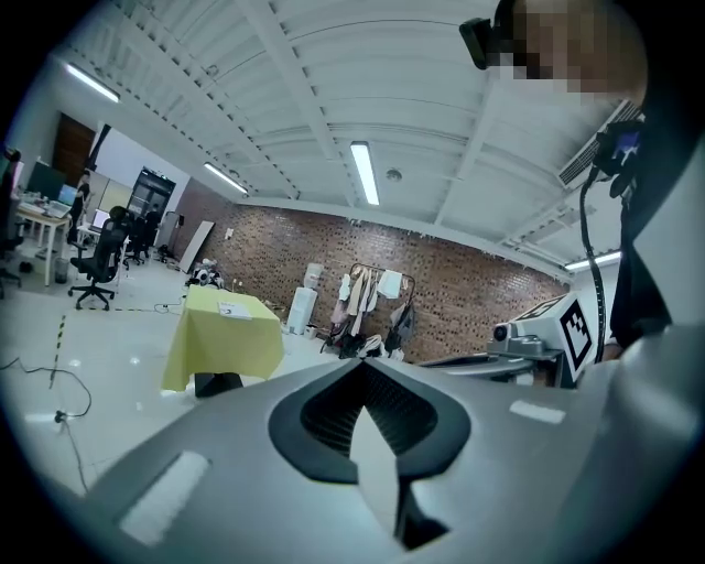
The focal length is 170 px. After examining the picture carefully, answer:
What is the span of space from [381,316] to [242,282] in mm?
3394

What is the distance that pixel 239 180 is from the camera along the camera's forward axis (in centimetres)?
349.9

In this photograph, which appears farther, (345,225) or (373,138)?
(345,225)

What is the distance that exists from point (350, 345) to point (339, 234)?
2.133 metres

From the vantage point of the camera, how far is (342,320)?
8.525 ft

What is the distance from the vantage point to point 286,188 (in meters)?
3.366

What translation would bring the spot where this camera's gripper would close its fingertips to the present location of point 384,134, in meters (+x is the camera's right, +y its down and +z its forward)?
(0.321, -1.777, 1.498)

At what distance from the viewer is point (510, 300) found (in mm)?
2468

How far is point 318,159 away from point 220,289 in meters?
3.560

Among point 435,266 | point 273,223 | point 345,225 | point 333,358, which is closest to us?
point 333,358

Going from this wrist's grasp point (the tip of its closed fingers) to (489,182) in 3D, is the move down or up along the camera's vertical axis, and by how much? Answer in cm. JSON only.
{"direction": "up", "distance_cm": 133.5}

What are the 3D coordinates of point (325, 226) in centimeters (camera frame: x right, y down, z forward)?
(-67.5, -111.2, 339.4)

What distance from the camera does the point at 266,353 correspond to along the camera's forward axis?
1.080 meters

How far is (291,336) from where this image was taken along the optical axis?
2.729 metres

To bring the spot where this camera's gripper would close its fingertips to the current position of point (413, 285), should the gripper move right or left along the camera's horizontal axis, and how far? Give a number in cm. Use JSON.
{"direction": "right", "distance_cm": 89.6}

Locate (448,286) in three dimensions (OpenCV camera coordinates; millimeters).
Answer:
(1634, 147, 2757)

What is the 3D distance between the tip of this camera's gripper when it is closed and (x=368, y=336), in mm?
2991

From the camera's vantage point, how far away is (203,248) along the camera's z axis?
13.800 feet

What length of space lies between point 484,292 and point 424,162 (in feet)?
7.909

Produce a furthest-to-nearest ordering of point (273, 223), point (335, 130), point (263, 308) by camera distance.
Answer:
point (273, 223)
point (335, 130)
point (263, 308)

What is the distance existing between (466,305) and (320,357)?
2625 millimetres

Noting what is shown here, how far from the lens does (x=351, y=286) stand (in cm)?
273.2

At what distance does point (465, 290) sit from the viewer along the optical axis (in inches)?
105.79

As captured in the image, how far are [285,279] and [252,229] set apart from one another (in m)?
1.799

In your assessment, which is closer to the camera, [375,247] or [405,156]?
[405,156]

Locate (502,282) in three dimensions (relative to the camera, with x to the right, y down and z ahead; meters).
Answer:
(2.734, 0.072, 2.544)
